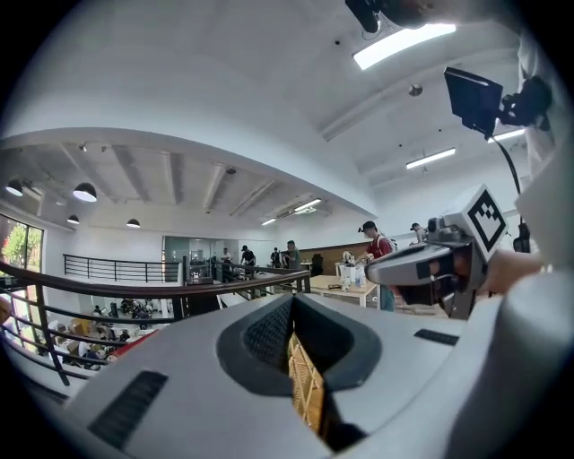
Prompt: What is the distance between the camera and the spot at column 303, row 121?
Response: 207 cm

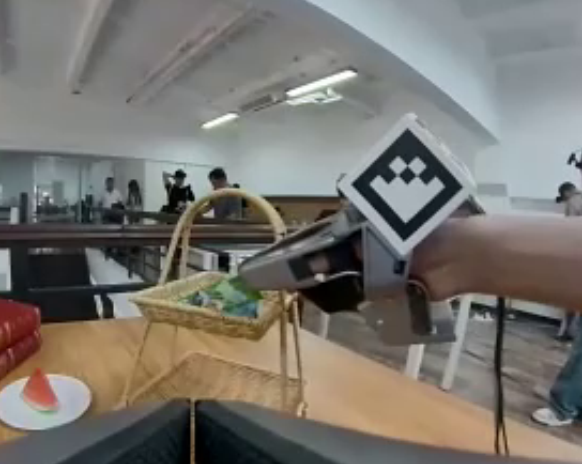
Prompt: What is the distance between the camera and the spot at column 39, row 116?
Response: 422 cm

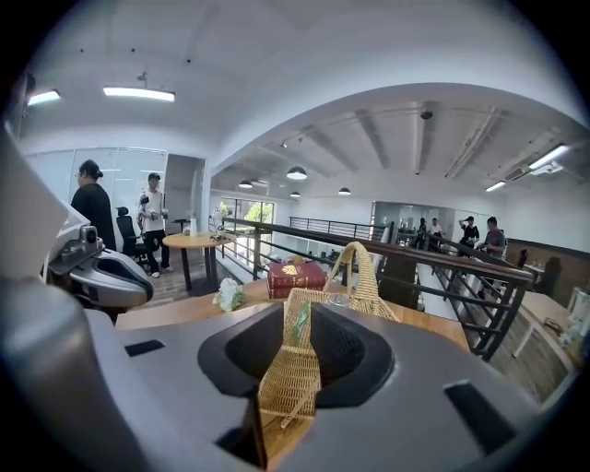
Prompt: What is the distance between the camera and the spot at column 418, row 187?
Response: 394 cm

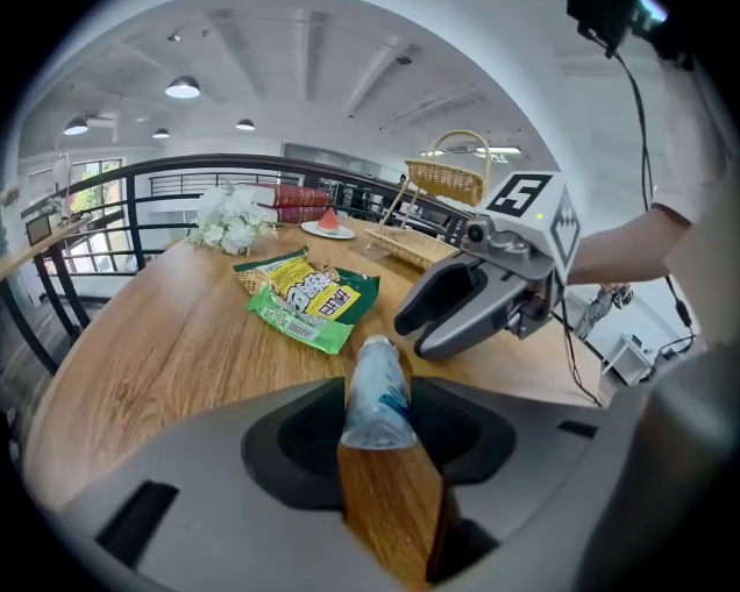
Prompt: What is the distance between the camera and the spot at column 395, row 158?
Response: 487 cm

